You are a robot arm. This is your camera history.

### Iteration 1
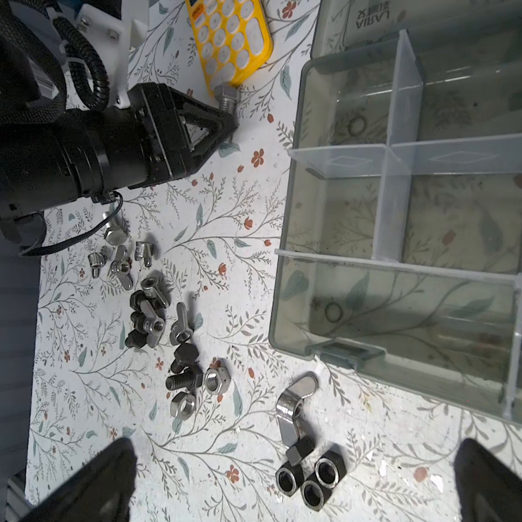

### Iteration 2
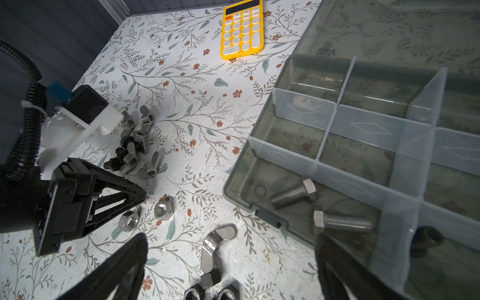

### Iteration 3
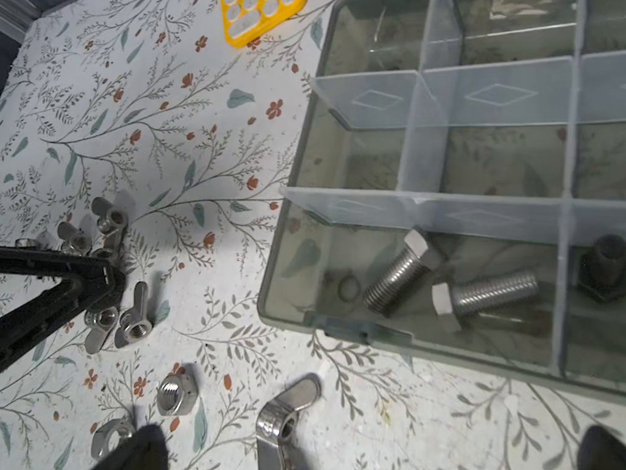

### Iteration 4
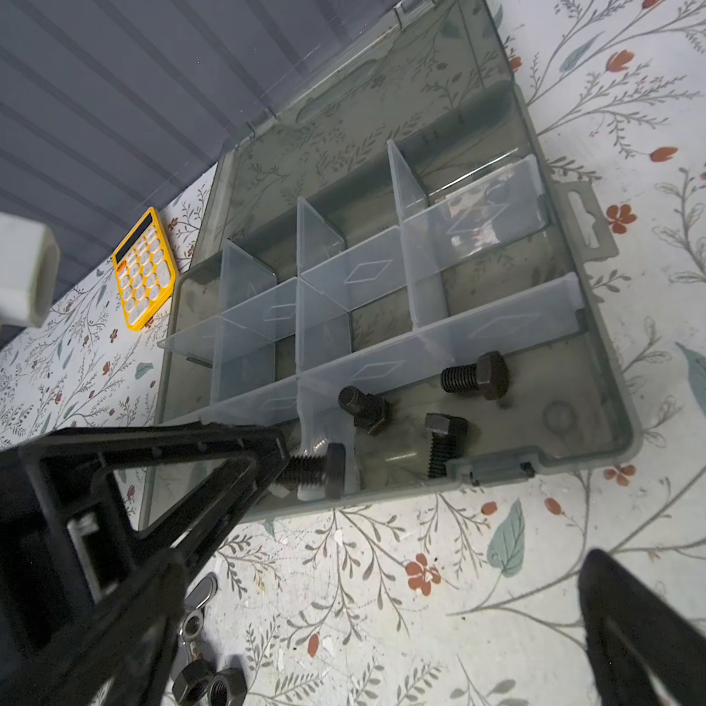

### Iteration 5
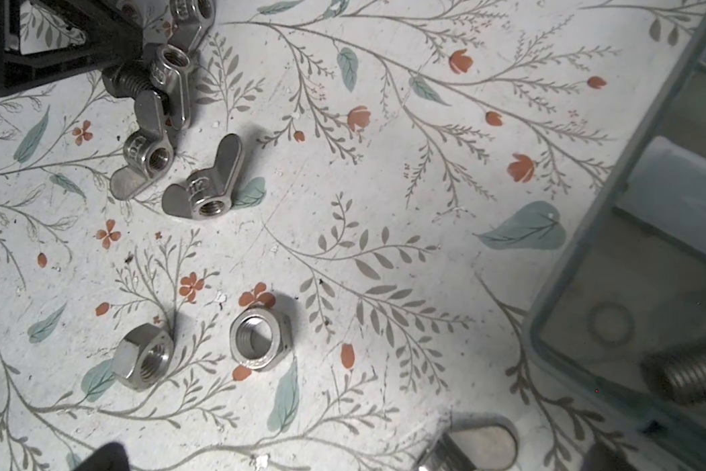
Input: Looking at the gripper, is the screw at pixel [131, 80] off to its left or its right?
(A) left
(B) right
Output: A
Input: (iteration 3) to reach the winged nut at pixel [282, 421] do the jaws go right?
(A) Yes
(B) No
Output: B
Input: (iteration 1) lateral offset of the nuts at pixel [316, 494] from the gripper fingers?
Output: right by 19 mm
